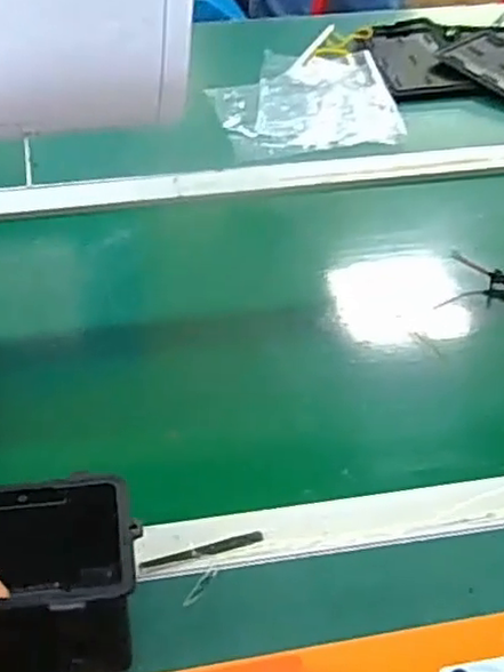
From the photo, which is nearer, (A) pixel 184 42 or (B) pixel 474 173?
(A) pixel 184 42

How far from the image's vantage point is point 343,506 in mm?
533

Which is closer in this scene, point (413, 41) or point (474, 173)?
point (474, 173)

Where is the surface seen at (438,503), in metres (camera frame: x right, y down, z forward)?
(0.135, 0.127, 0.541)

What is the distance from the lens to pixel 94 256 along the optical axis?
1781 mm

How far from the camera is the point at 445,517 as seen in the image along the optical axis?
20.84 inches

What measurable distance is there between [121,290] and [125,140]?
988 mm

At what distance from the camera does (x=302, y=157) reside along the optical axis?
34.92 inches

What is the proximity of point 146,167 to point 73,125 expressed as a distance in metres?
0.59

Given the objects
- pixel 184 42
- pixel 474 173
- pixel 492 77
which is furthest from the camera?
pixel 492 77

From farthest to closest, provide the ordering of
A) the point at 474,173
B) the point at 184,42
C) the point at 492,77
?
the point at 492,77, the point at 474,173, the point at 184,42

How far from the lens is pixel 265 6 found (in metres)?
1.72

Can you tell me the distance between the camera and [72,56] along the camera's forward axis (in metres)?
0.27

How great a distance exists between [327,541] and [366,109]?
0.59 meters

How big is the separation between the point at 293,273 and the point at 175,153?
96.4 centimetres

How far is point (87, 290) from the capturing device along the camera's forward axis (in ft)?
5.95

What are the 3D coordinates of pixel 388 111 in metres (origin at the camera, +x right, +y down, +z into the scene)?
(0.153, -0.256, 0.921)

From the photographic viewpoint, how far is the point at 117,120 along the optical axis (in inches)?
11.46

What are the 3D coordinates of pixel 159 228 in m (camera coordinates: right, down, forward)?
(-0.234, -0.250, 1.785)

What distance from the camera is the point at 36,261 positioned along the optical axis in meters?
1.73

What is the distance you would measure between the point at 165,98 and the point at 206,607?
1.072ft

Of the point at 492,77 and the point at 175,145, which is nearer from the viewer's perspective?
the point at 175,145

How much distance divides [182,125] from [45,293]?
1.00 metres
